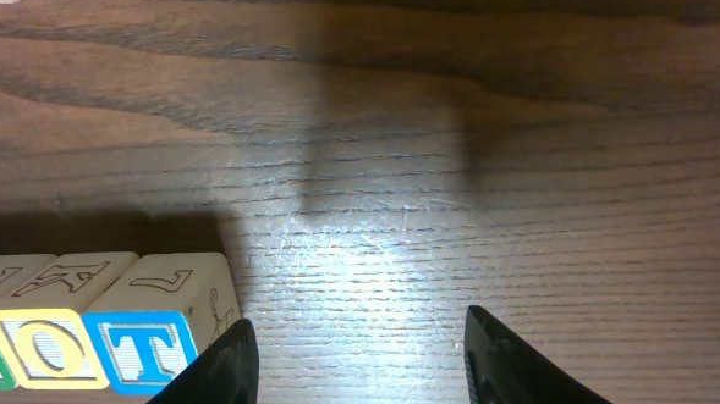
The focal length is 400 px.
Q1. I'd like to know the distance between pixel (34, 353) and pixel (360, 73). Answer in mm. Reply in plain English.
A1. It's about 121 mm.

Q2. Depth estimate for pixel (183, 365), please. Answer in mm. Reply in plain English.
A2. Roughly 108 mm from the viewpoint.

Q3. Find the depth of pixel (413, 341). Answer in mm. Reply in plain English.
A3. 138 mm, roughly.

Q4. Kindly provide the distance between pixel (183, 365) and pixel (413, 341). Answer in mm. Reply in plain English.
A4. Looks like 74 mm.

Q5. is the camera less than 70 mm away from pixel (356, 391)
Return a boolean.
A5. False

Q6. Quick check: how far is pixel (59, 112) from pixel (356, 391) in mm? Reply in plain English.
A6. Just about 136 mm.

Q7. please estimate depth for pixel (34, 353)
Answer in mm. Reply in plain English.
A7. The camera is 110 mm from pixel (34, 353).

